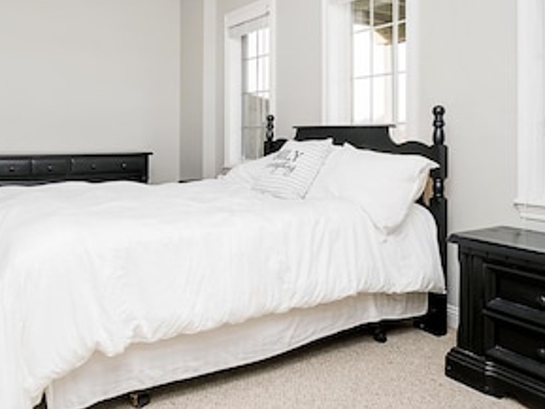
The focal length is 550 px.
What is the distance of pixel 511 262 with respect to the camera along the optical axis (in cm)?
235

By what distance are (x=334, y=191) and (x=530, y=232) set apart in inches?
36.2

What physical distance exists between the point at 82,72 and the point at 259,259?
3.76 metres

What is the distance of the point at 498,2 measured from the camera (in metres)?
2.81

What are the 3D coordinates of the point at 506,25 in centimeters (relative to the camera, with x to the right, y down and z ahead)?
(115, -90, 279)

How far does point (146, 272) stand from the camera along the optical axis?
6.82 feet

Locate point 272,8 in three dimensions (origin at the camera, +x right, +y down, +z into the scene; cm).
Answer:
(-1, -162, 442)

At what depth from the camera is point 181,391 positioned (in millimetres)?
2357

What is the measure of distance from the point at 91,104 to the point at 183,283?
12.3 feet

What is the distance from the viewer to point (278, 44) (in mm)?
4398

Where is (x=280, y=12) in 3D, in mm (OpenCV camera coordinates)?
(53, -1567, 4356)

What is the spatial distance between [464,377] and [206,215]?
128 centimetres

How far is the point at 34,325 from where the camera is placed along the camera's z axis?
1808mm

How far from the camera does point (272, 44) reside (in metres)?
4.44

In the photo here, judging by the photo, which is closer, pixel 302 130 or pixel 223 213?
pixel 223 213

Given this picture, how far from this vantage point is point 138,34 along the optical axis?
550 centimetres

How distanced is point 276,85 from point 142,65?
185 centimetres

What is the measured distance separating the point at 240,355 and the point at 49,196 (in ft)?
4.25

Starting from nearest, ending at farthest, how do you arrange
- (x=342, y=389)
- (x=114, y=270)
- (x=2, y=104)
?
(x=114, y=270), (x=342, y=389), (x=2, y=104)

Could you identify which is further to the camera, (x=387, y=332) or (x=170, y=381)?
(x=387, y=332)

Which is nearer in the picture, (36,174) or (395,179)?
(395,179)

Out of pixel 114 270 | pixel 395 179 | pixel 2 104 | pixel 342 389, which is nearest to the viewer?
pixel 114 270

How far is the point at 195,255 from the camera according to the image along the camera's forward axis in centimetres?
220
